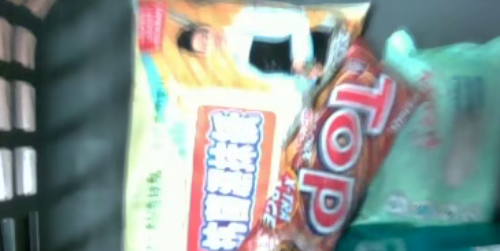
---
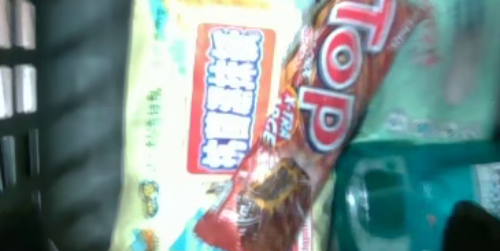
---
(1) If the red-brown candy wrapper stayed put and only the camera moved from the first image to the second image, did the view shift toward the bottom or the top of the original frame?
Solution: the bottom
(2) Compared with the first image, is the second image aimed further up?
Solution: no
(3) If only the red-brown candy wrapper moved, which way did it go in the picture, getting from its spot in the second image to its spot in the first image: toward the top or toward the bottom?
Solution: toward the bottom
